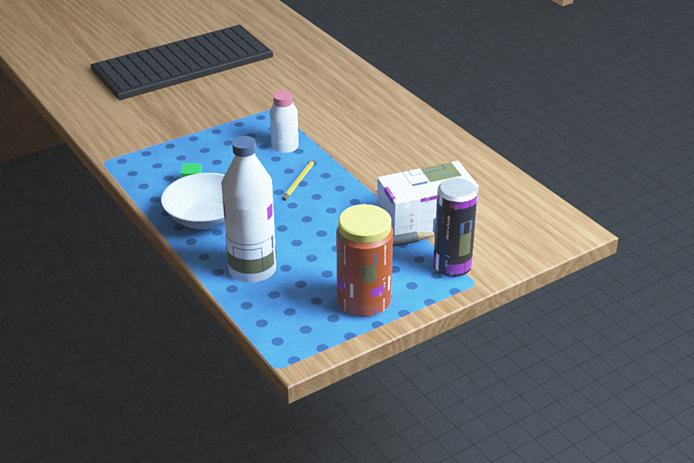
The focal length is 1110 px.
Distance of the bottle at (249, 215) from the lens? 1.4 metres
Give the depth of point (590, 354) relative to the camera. 2.3 metres
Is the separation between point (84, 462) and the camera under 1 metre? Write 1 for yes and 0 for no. 0
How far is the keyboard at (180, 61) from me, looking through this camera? 2.0 metres
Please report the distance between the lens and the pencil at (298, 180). 1.7 metres
